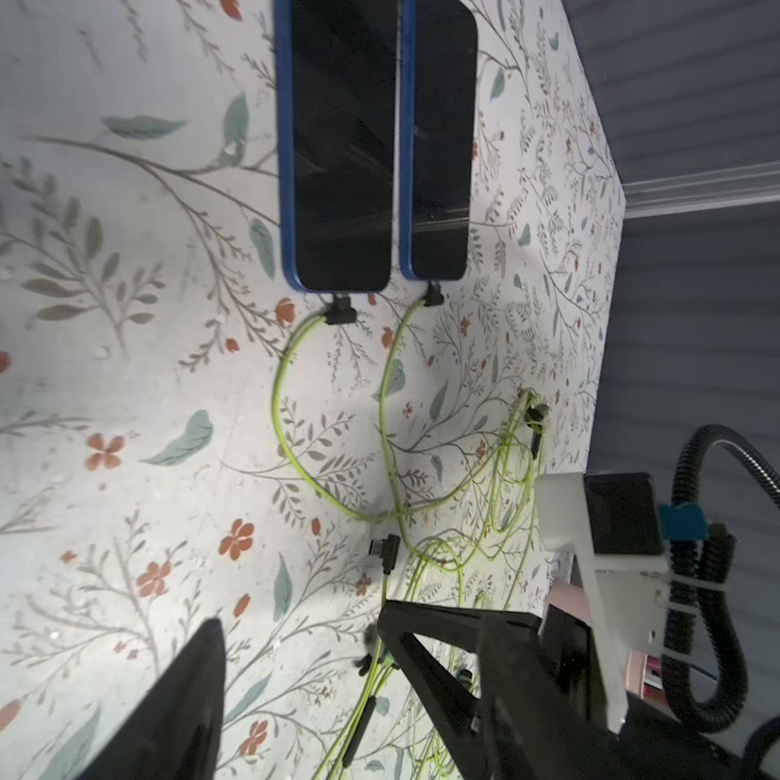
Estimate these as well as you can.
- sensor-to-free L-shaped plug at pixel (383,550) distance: 26.7 cm.
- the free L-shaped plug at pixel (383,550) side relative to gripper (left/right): Right.
